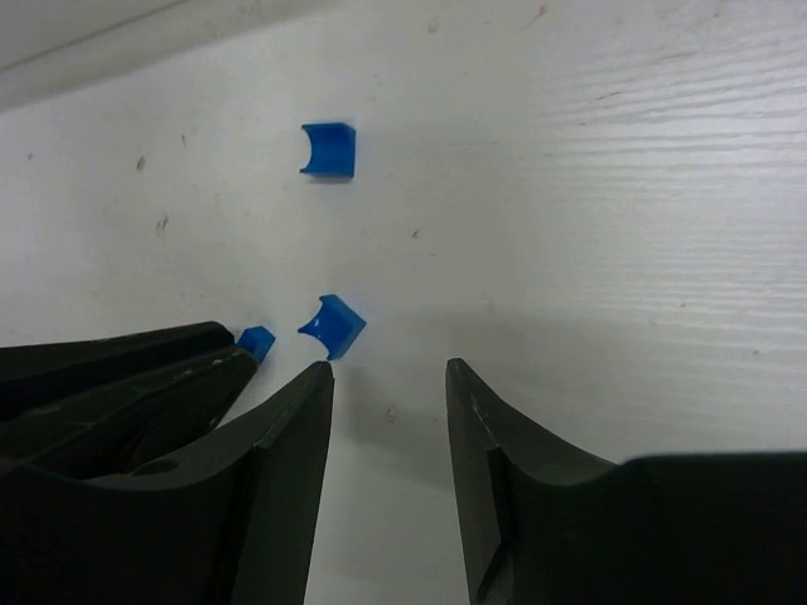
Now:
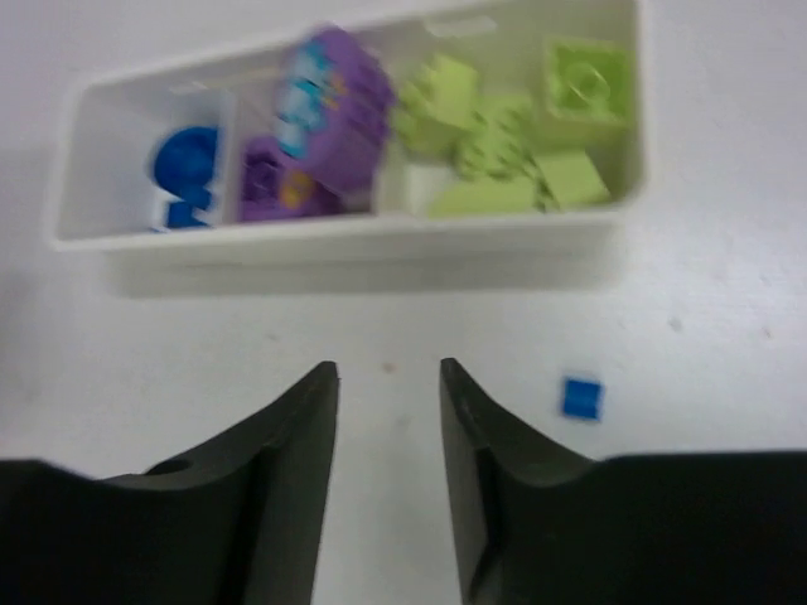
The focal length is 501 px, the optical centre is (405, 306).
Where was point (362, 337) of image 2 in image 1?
[112, 134]
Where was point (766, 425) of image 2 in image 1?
[545, 141]
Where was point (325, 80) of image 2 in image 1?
out of view
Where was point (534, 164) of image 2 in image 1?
out of view
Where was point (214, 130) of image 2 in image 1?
out of view
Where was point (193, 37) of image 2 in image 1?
out of view
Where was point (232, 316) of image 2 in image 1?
out of view
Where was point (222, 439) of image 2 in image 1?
on the gripper
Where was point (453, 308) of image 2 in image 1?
[193, 73]
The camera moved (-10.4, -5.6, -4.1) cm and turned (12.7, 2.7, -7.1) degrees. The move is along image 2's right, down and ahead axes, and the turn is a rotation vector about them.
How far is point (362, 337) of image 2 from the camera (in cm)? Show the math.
Same point in image 1: (112, 134)
Lens distortion: small
Without the rotation = (112, 134) rotated by (-12.7, -2.7, 7.1) degrees = (114, 213)
Parallax in x = 114 - 362 = -248 px
Pixels from centre = 114 - 405 = -291 px
Depth = (focal length * move right - pixels from centre * move ahead) / parallax = (501 * (-10.4) - (-291) * (-4.1)) / (-248) = (-5210.4 - 1193.1) / (-248) = -6403.5 / (-248) = 25.8 cm
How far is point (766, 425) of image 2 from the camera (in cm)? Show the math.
Same point in image 1: (545, 141)
Lens distortion: small
Without the rotation = (545, 141) rotated by (-12.7, -2.7, 7.1) degrees = (526, 274)
Parallax in x = 526 - 766 = -240 px
Pixels from centre = 526 - 405 = 121 px
Depth = (focal length * move right - pixels from centre * move ahead) / parallax = (501 * (-10.4) - 121 * (-4.1)) / (-240) = (-5210.4 - (-496.1)) / (-240) = -4714.3 / (-240) = 19.6 cm
